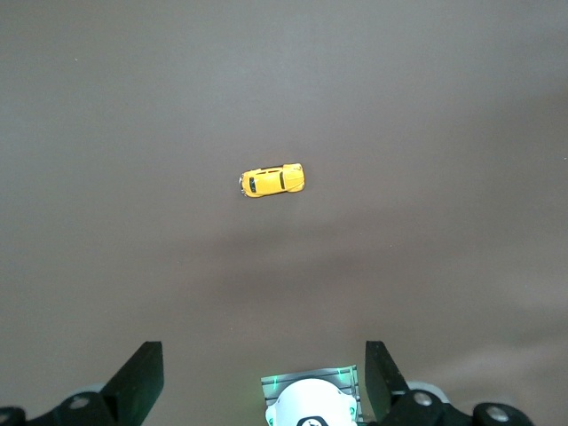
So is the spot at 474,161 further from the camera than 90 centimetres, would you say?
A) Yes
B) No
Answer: B)
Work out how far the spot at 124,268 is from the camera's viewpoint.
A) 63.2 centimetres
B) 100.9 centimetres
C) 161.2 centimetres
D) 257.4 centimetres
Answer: A)
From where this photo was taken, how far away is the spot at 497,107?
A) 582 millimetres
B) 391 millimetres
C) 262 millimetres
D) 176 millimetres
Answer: A)
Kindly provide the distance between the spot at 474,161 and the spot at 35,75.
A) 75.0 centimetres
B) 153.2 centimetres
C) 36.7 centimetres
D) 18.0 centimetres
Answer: A)
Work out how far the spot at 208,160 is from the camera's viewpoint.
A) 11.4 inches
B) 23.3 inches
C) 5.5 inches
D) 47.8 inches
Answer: B)
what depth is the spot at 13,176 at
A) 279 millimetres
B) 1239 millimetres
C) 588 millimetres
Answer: C)
